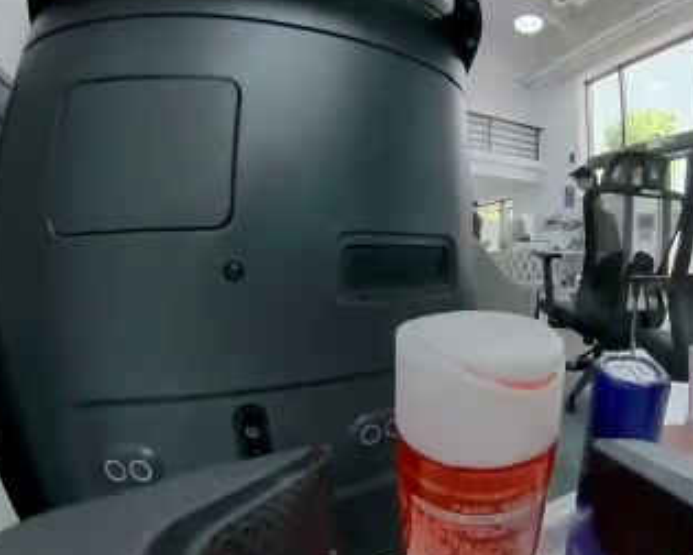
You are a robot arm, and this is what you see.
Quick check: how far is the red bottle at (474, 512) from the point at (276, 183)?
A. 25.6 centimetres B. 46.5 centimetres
A. 25.6 centimetres
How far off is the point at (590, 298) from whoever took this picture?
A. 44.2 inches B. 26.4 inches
A. 44.2 inches
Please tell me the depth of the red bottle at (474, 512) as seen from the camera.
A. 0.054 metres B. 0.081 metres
B. 0.081 metres
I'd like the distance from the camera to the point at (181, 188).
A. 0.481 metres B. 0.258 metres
B. 0.258 metres
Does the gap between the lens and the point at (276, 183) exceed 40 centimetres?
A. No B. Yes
A. No
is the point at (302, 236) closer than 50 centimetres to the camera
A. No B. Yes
B. Yes
